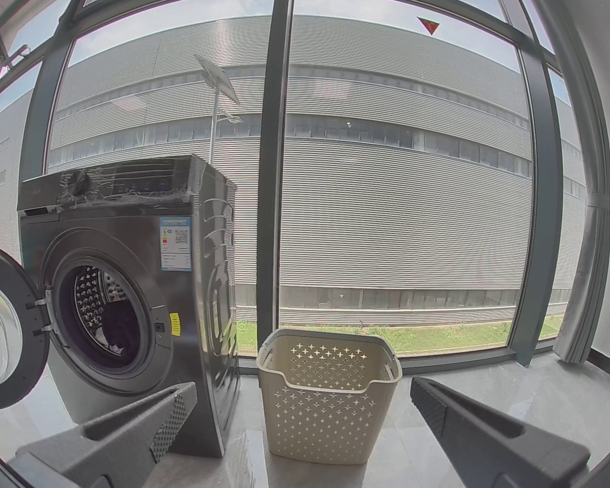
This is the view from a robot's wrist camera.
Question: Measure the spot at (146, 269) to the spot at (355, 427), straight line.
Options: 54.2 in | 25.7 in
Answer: 25.7 in

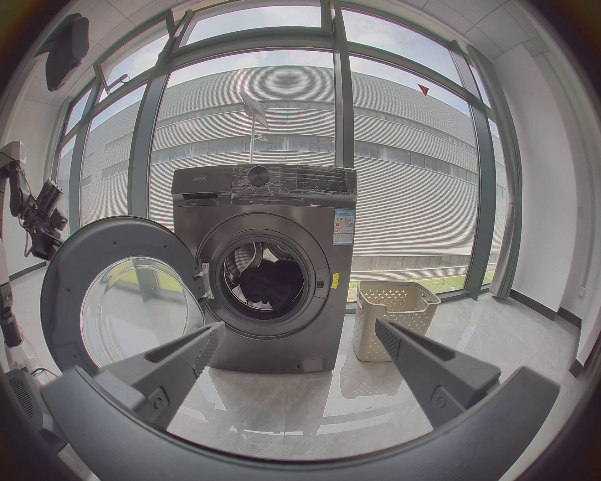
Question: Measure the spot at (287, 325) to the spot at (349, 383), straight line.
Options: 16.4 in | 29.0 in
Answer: 16.4 in

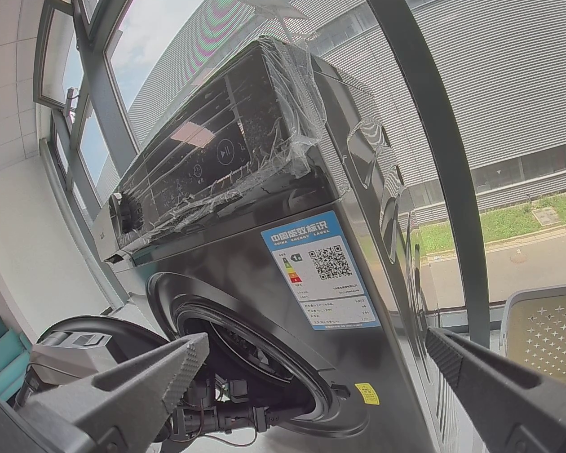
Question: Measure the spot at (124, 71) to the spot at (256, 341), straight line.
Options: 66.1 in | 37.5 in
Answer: 66.1 in

